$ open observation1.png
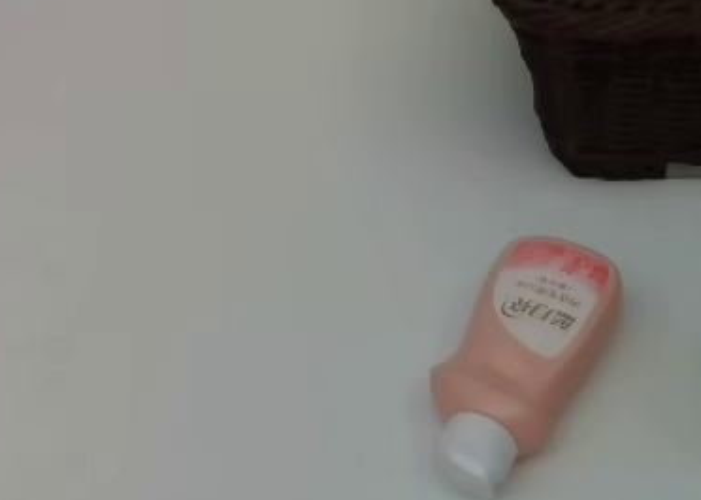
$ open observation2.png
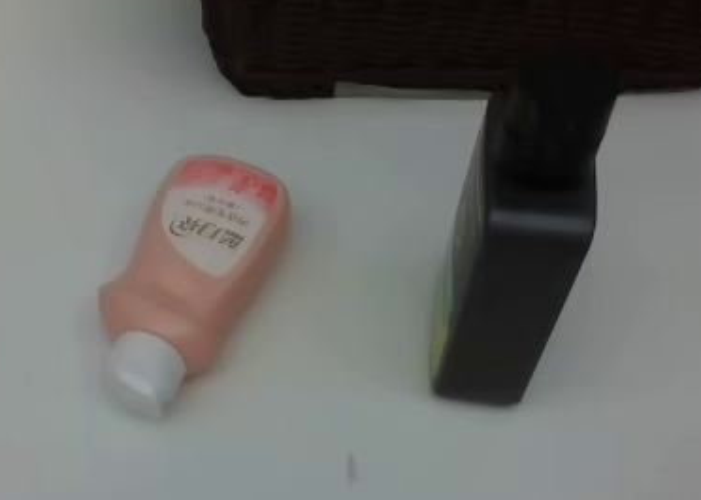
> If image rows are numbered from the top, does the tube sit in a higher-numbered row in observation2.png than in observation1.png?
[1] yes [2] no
[2] no
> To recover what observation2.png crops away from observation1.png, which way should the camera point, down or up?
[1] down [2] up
[2] up
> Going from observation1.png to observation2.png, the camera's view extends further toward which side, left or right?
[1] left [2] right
[2] right
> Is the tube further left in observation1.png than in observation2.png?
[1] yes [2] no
[2] no
